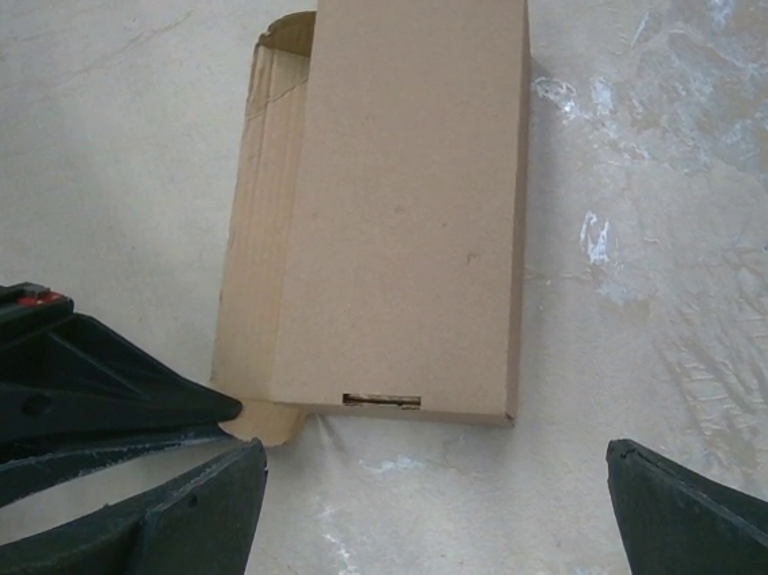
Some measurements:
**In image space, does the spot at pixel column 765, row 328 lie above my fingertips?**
Yes.

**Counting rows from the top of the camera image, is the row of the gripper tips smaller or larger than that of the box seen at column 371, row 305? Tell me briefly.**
The row number is larger for the gripper tips.

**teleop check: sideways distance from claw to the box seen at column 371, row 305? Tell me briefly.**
Should be 2.4 cm left.

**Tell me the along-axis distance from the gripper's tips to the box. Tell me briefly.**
Around 8.9 cm to go.

